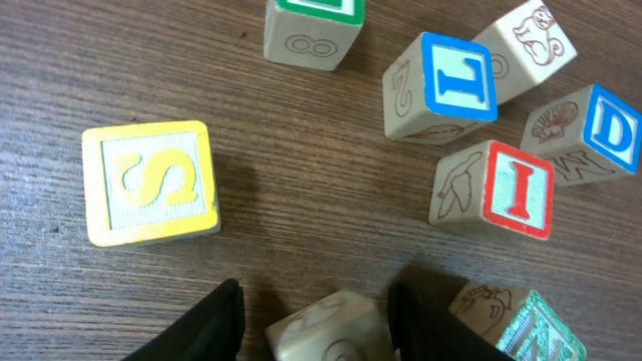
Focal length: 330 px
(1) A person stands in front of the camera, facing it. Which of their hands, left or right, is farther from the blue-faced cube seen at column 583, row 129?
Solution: right
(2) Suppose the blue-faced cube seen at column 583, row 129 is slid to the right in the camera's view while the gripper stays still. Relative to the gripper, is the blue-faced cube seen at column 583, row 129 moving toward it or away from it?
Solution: away from it
